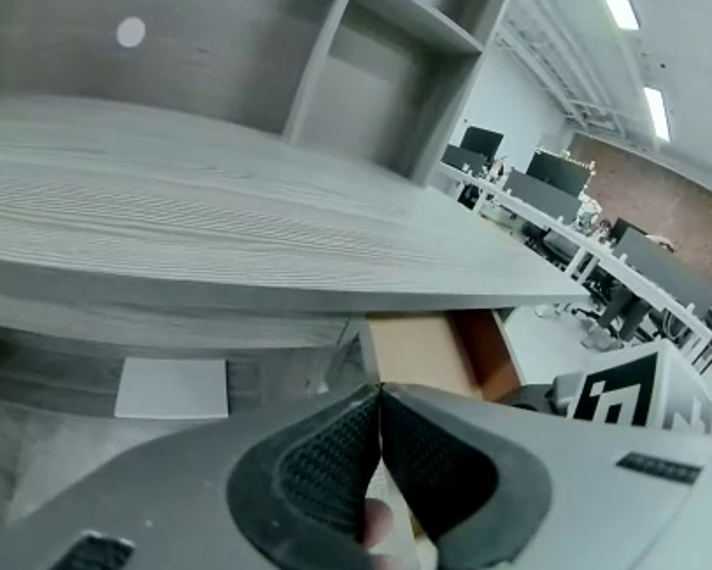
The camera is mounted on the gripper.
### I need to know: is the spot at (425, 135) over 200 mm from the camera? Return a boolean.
true

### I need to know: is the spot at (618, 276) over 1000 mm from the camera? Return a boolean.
true

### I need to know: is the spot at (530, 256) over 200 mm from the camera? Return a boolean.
true

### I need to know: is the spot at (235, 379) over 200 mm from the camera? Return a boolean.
true

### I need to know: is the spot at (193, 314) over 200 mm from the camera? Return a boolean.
false

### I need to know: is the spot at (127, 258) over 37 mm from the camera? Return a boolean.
true

